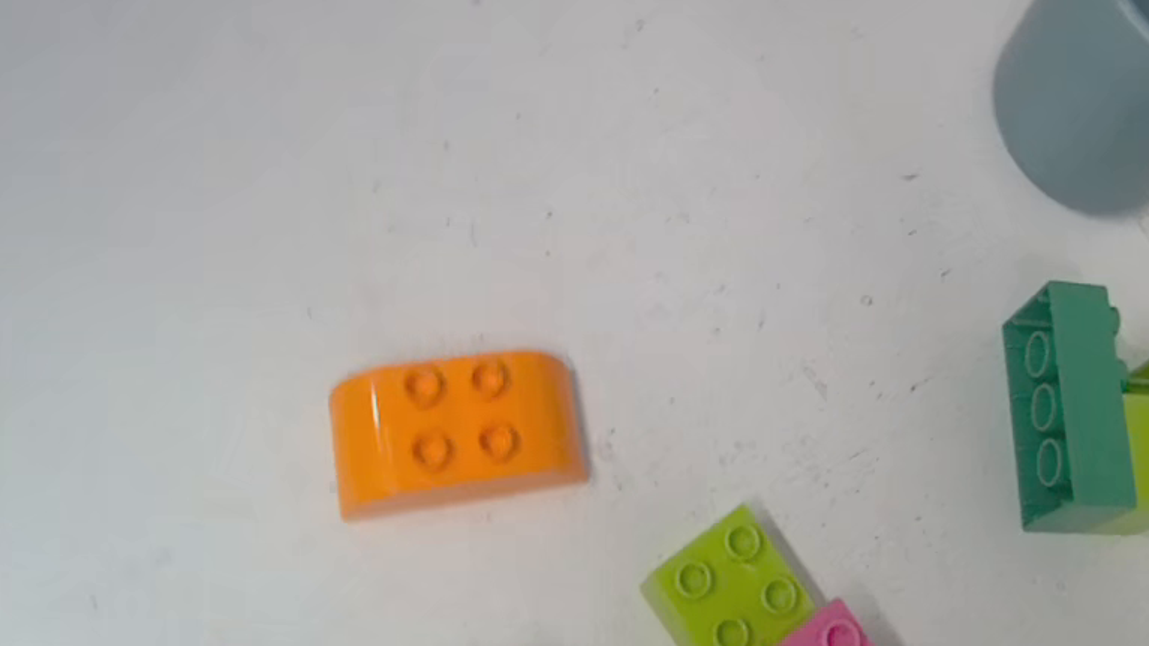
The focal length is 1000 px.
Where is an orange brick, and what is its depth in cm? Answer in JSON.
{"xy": [456, 429], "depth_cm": 25.4}
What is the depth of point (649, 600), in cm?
26.8
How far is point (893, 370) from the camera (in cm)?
30.9
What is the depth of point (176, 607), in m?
0.242
